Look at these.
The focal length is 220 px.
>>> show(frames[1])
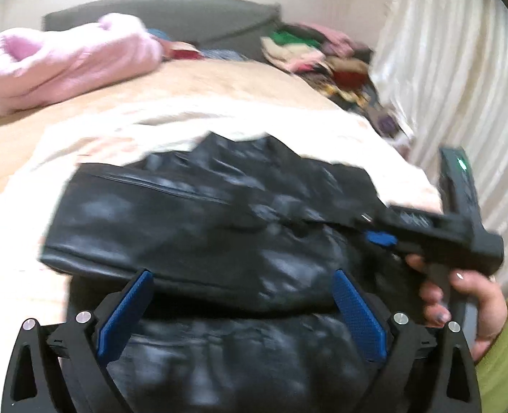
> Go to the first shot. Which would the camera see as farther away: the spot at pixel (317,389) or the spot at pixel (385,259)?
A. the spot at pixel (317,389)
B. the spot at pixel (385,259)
B
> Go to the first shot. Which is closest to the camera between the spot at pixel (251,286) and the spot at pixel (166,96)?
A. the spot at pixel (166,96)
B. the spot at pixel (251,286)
B
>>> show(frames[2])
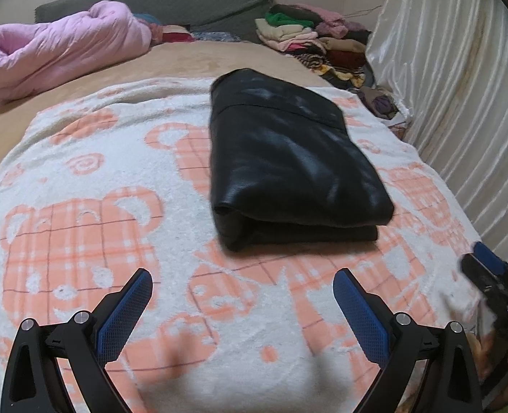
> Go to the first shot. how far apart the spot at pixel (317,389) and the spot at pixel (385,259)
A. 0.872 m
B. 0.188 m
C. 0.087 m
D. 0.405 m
B
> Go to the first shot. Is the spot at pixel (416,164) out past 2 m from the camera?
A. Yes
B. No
B
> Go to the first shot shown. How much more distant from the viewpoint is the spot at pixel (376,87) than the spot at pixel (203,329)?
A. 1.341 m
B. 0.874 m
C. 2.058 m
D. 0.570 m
A
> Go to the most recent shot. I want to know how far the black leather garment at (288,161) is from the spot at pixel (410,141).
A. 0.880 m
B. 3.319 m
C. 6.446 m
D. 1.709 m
D
